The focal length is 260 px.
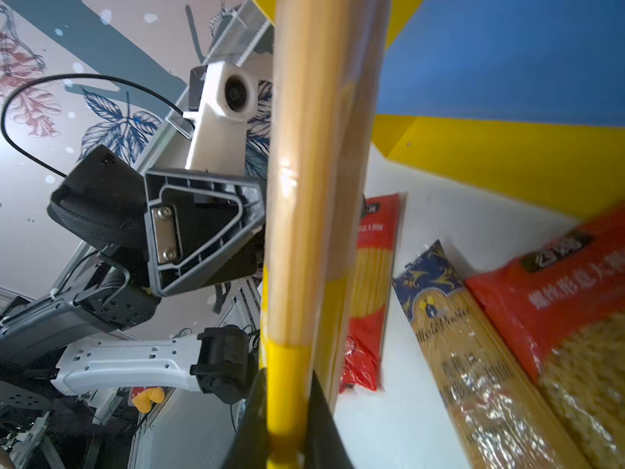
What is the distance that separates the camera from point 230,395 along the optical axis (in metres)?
0.367

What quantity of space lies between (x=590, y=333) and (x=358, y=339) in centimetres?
21.3

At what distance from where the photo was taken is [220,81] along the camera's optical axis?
0.556 feet

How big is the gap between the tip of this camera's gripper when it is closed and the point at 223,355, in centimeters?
31.9

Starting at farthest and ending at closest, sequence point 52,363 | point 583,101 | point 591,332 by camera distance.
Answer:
point 52,363, point 591,332, point 583,101

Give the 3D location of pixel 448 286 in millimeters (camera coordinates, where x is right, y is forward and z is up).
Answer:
(147, 306, -53)

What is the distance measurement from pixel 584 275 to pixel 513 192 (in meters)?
0.133

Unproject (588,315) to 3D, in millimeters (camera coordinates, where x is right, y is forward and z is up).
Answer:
(205, 221, -57)

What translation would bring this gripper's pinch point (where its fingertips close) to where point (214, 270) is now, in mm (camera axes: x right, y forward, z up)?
(-42, 42, 31)

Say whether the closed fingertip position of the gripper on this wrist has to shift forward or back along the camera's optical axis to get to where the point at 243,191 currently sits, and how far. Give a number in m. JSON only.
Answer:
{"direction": "forward", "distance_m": 0.022}

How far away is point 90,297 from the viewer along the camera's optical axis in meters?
0.234

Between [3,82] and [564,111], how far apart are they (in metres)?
0.771

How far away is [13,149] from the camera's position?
438mm

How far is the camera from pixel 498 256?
12.73 inches

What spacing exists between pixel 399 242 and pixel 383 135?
209mm

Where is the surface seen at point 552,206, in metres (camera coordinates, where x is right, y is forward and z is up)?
(0.251, 0.305, 0.028)

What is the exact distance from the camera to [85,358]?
13.31 inches

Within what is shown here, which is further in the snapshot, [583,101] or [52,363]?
[52,363]

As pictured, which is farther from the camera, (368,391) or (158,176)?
(368,391)

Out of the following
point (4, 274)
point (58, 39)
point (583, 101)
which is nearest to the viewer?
point (583, 101)

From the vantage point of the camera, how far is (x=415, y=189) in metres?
0.462

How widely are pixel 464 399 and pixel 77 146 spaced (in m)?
0.716

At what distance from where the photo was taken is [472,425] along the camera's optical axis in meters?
0.242

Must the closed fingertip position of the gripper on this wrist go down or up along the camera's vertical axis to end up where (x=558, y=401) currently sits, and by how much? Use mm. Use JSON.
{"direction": "down", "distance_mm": 66}

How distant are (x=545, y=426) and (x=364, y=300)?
0.206 metres

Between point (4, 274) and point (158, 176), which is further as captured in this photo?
point (4, 274)

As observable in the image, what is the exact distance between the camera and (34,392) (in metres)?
0.302
